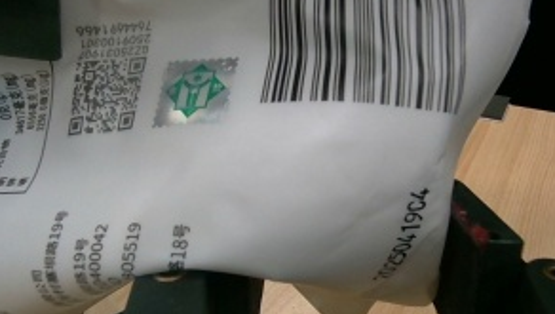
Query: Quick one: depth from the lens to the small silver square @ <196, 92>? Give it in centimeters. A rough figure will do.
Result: Looks like 7 centimeters.
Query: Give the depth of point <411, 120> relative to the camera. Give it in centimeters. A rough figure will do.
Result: Depth: 6 centimeters.
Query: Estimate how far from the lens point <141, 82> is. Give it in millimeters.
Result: Around 73 millimeters.
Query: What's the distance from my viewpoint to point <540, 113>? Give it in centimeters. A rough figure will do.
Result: 36 centimeters from the camera.
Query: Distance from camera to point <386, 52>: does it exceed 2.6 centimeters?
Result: Yes
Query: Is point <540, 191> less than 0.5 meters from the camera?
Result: Yes
